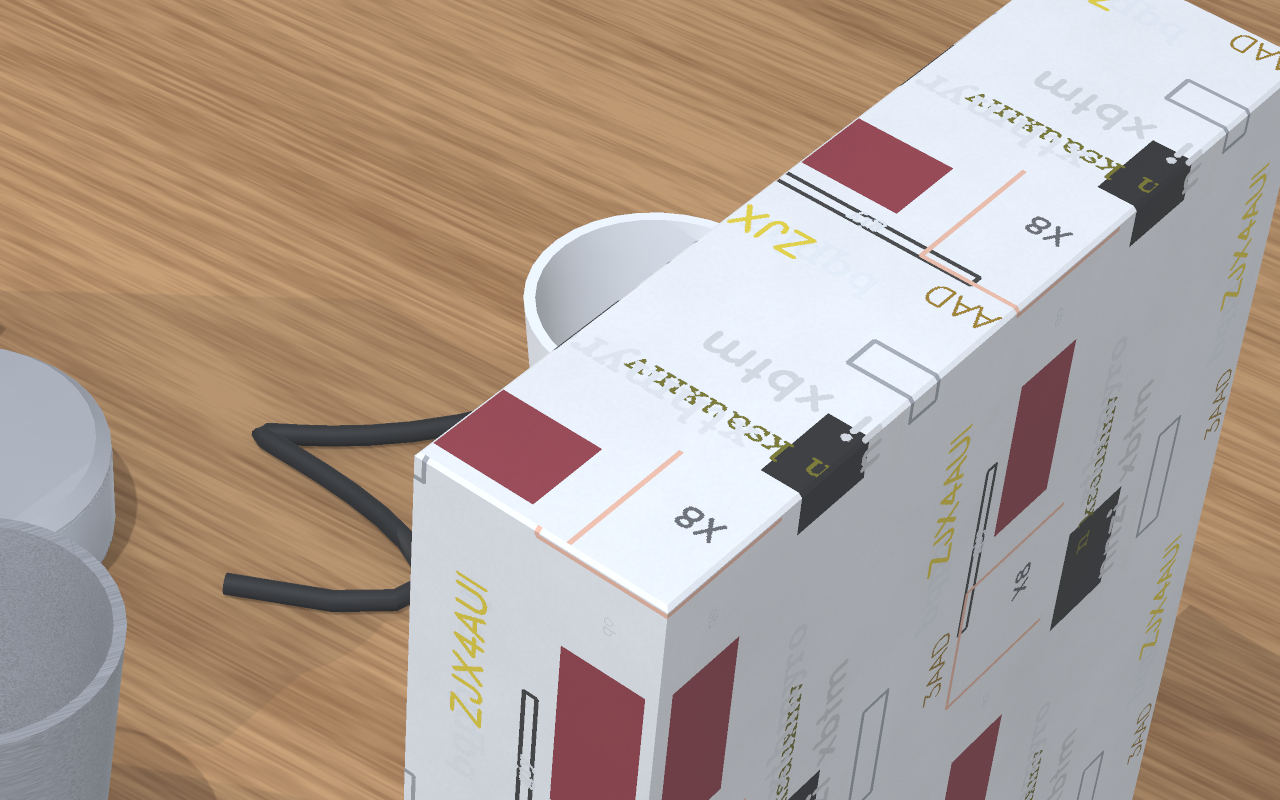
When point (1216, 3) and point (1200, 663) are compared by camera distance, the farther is point (1216, 3).
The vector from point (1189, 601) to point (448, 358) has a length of 0.226m.
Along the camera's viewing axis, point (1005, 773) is 0.767m out.
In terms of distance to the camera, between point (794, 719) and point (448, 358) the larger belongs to point (448, 358).
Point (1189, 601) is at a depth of 0.986m.
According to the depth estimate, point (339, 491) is 0.990m from the camera.
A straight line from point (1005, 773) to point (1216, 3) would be 0.494m long.
